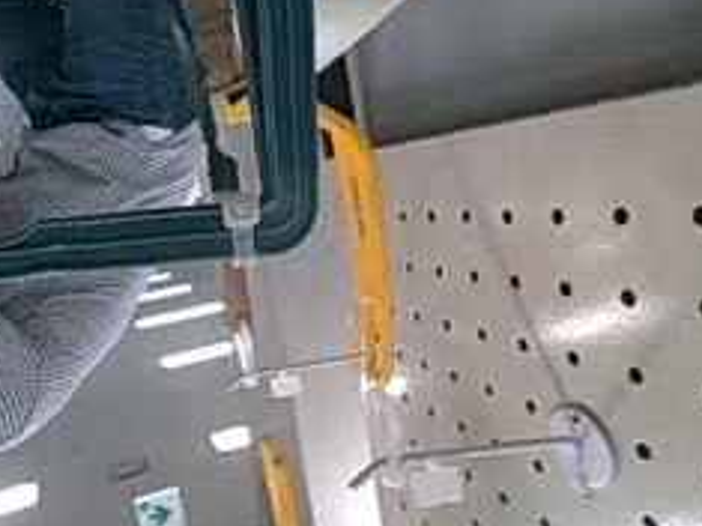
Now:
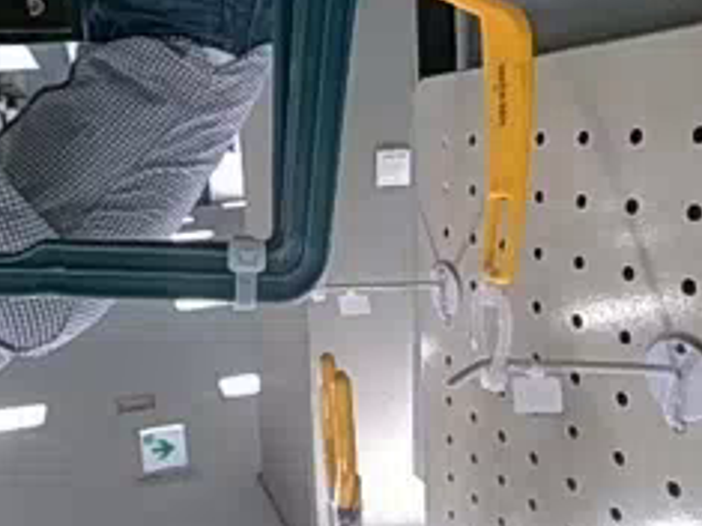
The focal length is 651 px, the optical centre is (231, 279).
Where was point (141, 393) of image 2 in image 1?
[134, 457]
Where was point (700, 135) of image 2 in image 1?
[558, 217]
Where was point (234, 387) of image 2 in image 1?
[225, 441]
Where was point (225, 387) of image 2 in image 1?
[217, 441]
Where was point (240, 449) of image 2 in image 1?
[239, 504]
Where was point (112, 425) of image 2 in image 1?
[106, 496]
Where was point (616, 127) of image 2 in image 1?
[492, 207]
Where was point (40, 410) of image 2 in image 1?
[32, 490]
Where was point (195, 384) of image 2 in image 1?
[187, 441]
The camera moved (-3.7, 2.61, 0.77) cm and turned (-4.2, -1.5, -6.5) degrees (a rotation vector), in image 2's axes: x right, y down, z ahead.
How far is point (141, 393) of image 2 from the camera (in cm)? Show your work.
In image 1: (134, 457)
Lens distortion: small
Corrected for the turn = (134, 457) rotated by (4.2, 1.5, 6.5) degrees = (136, 395)
Parallax in x = 136 - 141 = -5 px, too small to triangulate
Depth by eye: about 382.6 cm
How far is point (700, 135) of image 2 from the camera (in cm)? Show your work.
In image 1: (558, 217)
Lens distortion: small
Corrected for the turn = (558, 217) rotated by (4.2, 1.5, 6.5) degrees = (590, 207)
Parallax in x = 590 - 700 = -110 px
Pixels from centre = 590 - 231 = 359 px
Depth = (focal length * move right - pixels from centre * move ahead) / parallax = (651 * (-3.7) - 359 * 0.77) / (-110) = (-2408.7 - 276.43) / (-110) = -2685.13 / (-110) = 24.4 cm
